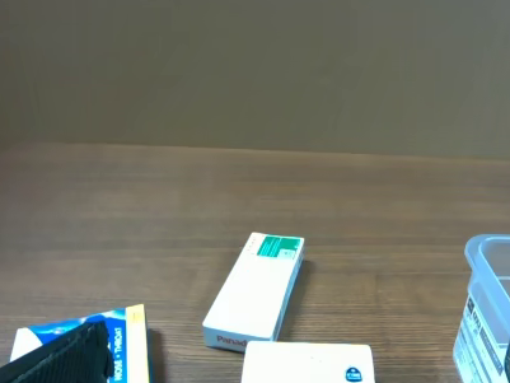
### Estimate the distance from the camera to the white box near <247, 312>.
301 mm

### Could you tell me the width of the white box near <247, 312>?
53 mm

